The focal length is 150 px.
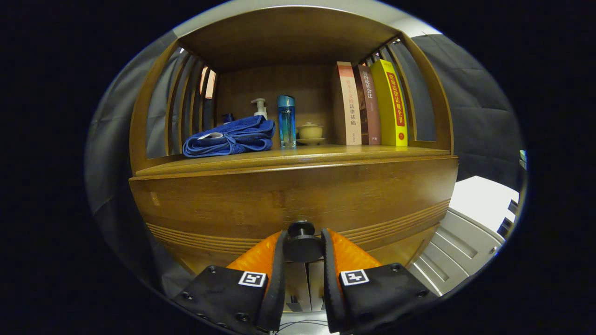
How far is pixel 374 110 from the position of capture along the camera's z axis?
1.104 feet

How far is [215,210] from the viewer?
5.65 inches

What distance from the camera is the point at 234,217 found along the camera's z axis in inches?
5.77

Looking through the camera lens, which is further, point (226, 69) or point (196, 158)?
point (226, 69)

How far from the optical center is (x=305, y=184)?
0.148m

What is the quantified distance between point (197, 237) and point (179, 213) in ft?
0.142

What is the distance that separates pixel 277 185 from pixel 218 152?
0.582 ft

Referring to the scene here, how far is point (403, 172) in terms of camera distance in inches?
6.34

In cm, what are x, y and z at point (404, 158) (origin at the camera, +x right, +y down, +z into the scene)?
(13.0, -2.2, 16.1)

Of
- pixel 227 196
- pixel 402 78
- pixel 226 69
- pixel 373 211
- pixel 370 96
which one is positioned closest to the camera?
pixel 227 196

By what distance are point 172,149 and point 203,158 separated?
12.2 cm

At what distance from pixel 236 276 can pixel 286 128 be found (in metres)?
0.444

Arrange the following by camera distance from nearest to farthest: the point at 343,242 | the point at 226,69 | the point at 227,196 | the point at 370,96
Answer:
the point at 343,242
the point at 227,196
the point at 370,96
the point at 226,69

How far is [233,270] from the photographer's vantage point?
0.066 metres

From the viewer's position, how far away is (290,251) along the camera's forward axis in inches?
4.50

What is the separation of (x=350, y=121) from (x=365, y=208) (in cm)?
26.6

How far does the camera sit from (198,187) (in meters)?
0.139

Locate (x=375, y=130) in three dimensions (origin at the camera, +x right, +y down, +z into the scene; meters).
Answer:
(0.190, -0.127, 0.349)

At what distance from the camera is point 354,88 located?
12.43 inches

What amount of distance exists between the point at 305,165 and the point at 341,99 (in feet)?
0.993

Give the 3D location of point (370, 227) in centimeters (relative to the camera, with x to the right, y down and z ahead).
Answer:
(8.6, 7.8, 16.7)
